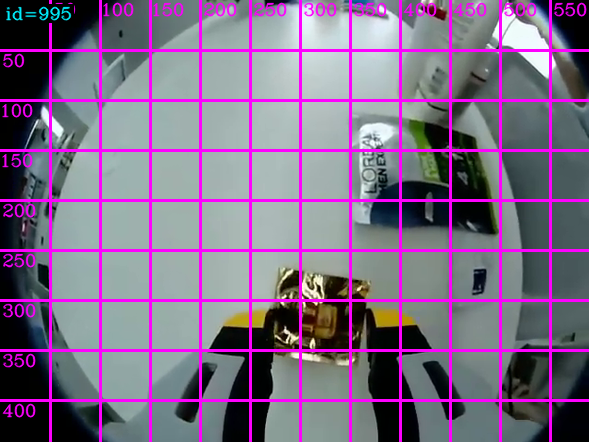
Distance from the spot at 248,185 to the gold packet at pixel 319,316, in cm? Approximately 11.2 cm
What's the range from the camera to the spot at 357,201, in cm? Approximately 14.1 cm
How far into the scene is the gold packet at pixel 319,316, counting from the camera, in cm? Approximately 11.9 cm
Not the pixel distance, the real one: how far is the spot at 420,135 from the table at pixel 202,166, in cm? Approximately 21.3 cm
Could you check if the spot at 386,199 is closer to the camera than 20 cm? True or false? True
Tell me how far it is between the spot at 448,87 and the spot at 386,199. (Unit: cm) Approximately 12.3 cm
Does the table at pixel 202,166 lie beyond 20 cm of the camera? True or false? False
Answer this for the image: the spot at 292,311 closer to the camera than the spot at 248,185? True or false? True
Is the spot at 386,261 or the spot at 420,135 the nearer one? The spot at 386,261
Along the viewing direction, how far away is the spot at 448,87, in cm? Approximately 10.4 cm
